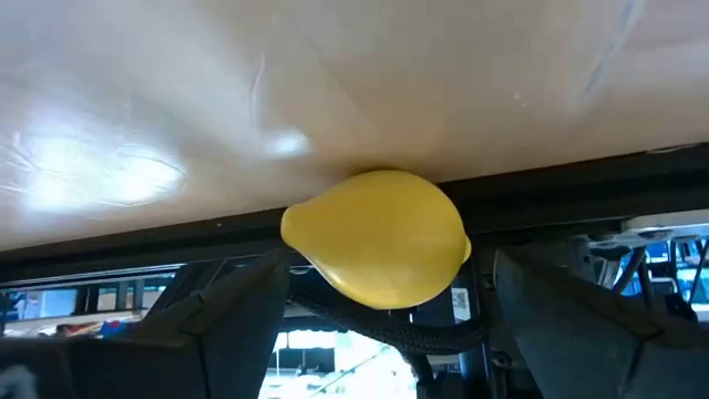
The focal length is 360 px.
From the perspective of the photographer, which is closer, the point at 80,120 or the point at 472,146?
the point at 80,120

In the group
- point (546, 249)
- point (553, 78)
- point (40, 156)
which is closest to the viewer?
point (553, 78)

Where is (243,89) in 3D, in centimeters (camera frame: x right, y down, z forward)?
(-2.1, -2.1, 6.7)

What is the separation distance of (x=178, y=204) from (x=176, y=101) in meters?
0.088

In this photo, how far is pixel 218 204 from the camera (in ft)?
0.496

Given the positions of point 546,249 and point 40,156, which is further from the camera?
point 546,249

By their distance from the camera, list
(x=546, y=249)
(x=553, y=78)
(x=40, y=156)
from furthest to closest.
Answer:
(x=546, y=249) > (x=40, y=156) > (x=553, y=78)

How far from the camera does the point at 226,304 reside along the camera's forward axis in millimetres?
69

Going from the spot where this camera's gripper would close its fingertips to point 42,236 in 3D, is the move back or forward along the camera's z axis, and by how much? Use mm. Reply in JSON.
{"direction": "forward", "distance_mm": 86}

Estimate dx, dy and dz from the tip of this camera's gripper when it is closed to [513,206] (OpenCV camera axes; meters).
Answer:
(0.043, -0.016, 0.012)

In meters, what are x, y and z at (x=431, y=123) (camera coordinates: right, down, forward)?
(0.019, -0.020, 0.091)

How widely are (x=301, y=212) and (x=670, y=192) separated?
124 millimetres

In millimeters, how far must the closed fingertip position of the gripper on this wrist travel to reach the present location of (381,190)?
22

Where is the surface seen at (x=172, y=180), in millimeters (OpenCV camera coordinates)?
(-61, -7, 118)

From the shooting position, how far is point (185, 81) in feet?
0.210

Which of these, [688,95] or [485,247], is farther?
[485,247]

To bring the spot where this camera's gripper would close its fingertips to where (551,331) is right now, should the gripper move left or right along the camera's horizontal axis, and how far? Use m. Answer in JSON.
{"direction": "right", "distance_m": 0.033}

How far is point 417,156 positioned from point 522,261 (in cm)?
4.3

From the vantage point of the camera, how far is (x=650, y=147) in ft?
0.394

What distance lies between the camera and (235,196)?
0.464 ft

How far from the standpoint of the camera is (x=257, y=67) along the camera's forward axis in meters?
0.061

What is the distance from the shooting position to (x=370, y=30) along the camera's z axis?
0.178ft

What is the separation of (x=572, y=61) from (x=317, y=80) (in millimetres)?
49

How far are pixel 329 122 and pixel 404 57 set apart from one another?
0.029m

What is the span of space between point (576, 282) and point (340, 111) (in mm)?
65

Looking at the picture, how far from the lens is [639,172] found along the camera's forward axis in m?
0.121

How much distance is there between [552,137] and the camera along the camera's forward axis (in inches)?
4.17
